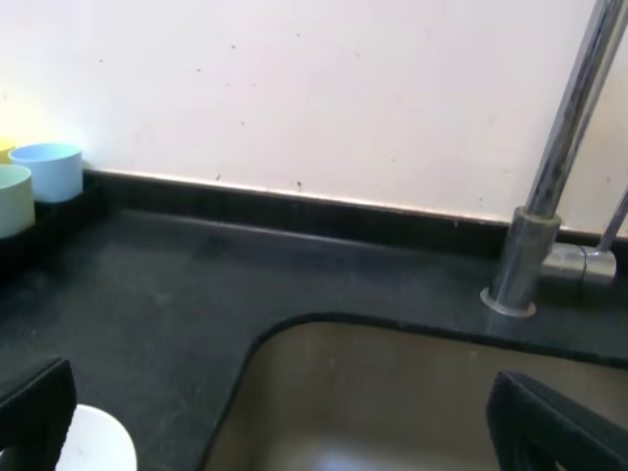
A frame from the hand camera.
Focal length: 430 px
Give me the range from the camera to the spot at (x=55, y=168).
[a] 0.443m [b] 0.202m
a
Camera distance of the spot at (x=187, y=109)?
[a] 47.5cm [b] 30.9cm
a
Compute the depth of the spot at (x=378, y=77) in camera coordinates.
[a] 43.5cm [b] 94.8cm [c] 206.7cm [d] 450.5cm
a
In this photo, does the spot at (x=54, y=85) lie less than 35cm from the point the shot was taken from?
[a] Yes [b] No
b
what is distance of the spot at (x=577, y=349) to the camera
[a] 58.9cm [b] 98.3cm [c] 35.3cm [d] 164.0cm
c
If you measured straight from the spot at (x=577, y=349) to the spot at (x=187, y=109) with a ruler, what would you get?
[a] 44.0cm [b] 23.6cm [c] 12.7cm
a
